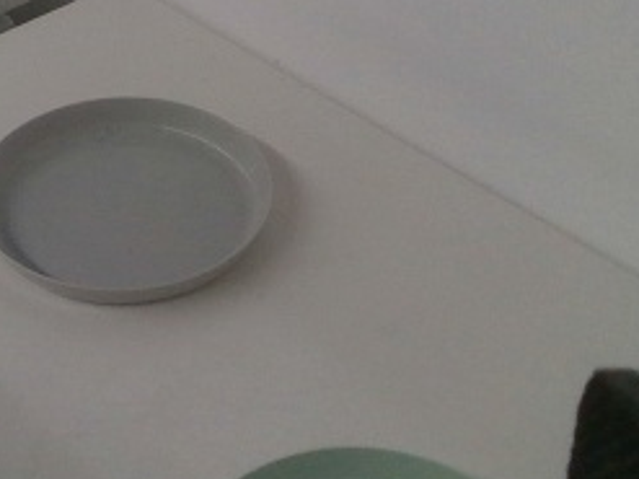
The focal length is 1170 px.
| camera depth of the grey bowl at pixel (120,200) (mm) | 724 |
| point (371,244) camera depth (mm) | 722 |
| range to point (117,203) (mm) | 722 |
| Euclidean distance point (179,304) to the grey bowl at pixel (120,200) (mm) | 96 |
| range to point (635,293) (mm) | 717 |
| distance from camera to point (179,304) (mm) | 664 |
